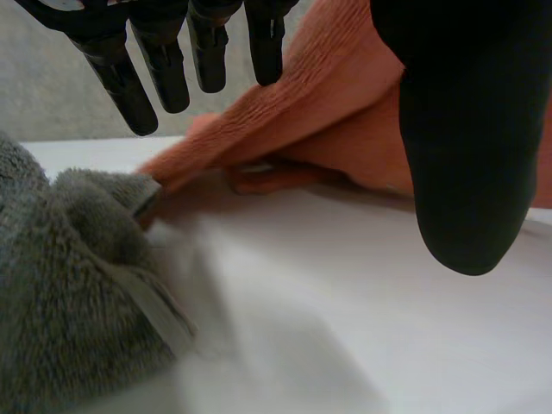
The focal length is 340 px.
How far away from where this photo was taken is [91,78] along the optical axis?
0.499 metres

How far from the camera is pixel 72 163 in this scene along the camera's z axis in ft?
1.472

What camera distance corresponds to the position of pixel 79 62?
0.483 meters
